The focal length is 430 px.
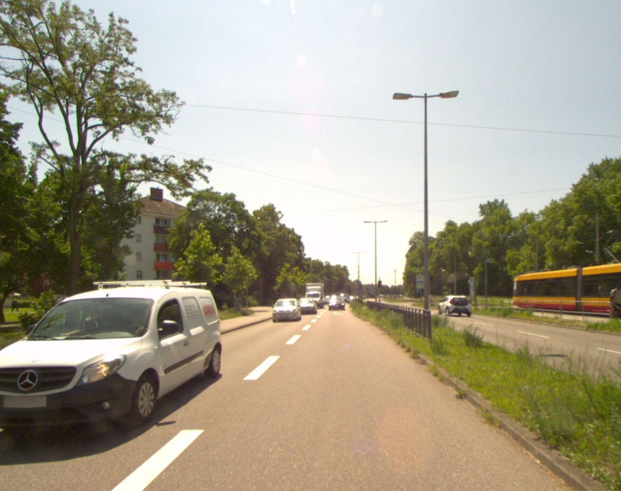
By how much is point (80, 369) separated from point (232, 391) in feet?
10.3

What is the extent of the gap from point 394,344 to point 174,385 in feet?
27.8

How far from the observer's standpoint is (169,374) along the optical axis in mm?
6137

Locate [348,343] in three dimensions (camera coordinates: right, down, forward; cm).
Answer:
(132, 334, 1404)

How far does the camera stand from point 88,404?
179 inches

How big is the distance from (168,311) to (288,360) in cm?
488

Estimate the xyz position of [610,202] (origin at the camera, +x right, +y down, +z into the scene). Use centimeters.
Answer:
(5089, -707, 7005)

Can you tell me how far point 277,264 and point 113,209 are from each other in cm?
5460

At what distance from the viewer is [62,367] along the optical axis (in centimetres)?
484

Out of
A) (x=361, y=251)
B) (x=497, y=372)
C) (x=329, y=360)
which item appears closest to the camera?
(x=497, y=372)

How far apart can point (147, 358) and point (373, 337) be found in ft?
37.7

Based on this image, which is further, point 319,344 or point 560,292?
point 560,292

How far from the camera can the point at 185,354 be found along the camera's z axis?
6.50 meters

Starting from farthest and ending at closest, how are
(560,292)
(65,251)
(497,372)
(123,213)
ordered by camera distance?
1. (560,292)
2. (65,251)
3. (123,213)
4. (497,372)

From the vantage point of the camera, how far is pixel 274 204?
251 ft

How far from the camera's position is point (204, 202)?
49173 mm

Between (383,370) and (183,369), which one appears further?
(383,370)

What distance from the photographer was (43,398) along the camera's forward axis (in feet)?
15.0

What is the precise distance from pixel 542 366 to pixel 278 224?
70844mm

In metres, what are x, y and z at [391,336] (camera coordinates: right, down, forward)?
(2.98, 3.35, 15.06)

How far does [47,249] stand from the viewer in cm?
2507

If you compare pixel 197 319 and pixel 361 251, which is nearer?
pixel 197 319

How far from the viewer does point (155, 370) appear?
18.2 ft
